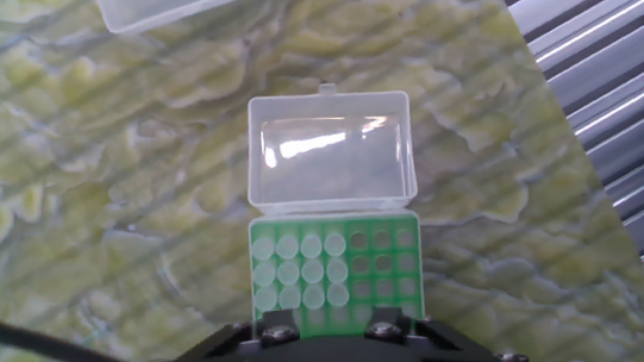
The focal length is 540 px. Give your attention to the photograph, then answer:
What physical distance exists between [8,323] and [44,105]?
0.663 feet

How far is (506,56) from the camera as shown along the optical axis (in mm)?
511

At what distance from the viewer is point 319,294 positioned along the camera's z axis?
1.256 feet

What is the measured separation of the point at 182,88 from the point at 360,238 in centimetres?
24.4

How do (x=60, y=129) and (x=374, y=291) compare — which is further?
(x=60, y=129)

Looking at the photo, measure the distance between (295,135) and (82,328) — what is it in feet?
0.913

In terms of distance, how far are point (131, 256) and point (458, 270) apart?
12.53 inches

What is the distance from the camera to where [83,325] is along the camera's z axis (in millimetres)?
536

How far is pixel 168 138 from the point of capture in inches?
20.56

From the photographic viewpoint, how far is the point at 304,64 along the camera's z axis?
51.5 centimetres

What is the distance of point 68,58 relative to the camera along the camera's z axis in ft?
1.702

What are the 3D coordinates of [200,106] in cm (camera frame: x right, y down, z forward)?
(-11.6, -7.2, 52.0)

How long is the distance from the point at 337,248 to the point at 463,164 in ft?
0.645

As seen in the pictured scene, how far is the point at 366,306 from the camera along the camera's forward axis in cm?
39.1

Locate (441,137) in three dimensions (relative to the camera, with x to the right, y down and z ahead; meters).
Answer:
(0.116, -0.042, 0.517)

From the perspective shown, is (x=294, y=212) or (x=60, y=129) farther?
(x=60, y=129)

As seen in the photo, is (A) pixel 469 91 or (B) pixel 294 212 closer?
(B) pixel 294 212

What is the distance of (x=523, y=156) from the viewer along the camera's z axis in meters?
0.517

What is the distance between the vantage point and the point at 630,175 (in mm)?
519

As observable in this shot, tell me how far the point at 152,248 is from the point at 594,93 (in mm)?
454

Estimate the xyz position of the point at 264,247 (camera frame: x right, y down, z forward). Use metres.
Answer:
(-0.041, 0.047, 0.388)
